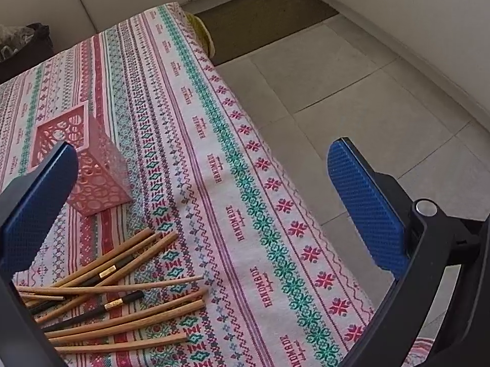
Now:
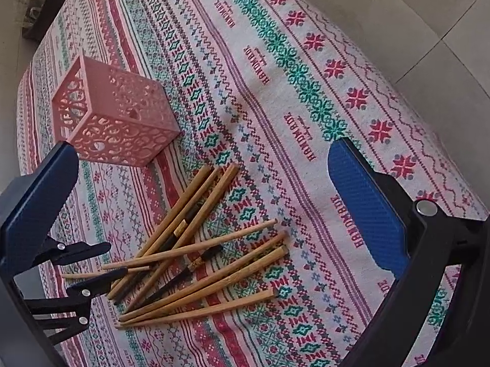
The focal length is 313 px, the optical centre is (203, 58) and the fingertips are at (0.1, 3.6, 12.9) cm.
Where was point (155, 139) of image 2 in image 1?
[110, 196]
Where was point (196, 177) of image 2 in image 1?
[136, 235]
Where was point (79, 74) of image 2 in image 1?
[74, 119]
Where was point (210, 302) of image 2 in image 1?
[117, 340]
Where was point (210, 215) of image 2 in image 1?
[141, 267]
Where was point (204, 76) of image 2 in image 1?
[167, 165]
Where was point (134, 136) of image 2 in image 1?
[97, 185]
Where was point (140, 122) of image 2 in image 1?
[111, 175]
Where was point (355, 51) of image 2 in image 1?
[289, 179]
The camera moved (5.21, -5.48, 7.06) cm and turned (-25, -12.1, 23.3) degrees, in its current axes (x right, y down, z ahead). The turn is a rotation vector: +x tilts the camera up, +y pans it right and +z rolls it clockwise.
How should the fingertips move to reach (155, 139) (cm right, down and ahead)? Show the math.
Same point in image 1: (110, 196)
Lens distortion: too large to triangulate
Depth ≈ 28.3 cm
Right of the camera ≈ -4.5 cm
Down from the camera ≈ 7.6 cm
Offset = (right, down, depth) − fingertips = (-4.5, 7.6, 28.3) − (0.1, 3.6, 12.9) = (-4.6, 4.0, 15.4) cm
Between the fingers? no
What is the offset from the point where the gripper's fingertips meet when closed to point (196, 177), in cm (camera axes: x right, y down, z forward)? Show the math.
Same point in image 1: (136, 235)
Lens distortion: too large to triangulate
Depth ≈ 25.4 cm
Right of the camera ≈ -0.7 cm
Down from the camera ≈ 10.2 cm
Offset = (right, down, depth) − fingertips = (-0.7, 10.2, 25.4) − (0.1, 3.6, 12.9) = (-0.8, 6.6, 12.5) cm
Between the fingers? no
